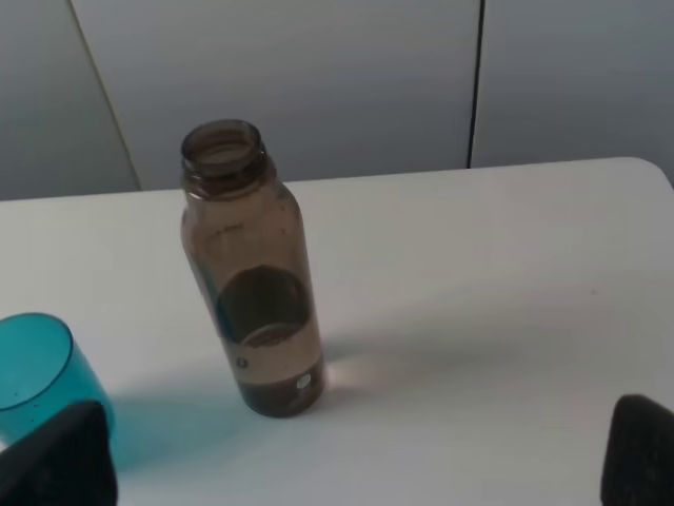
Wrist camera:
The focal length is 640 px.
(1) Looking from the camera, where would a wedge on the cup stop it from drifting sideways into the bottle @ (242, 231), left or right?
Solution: Right.
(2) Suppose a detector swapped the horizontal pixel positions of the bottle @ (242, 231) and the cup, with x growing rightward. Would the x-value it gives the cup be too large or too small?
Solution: Too large.
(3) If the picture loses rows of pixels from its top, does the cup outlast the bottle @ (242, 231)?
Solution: Yes.
